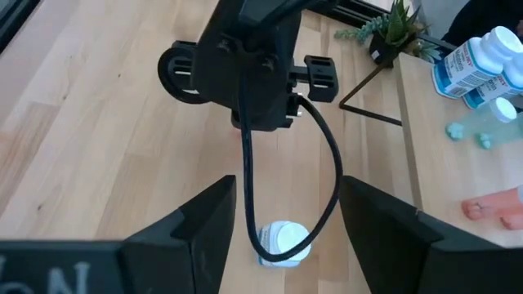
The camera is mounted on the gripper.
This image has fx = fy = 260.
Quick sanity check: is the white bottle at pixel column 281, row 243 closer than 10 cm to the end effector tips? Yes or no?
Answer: No.
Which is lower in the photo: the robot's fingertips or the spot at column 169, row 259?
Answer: The spot at column 169, row 259.
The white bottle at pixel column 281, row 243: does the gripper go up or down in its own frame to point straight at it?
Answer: Down.
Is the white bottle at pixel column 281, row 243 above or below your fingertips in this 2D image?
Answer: Below.
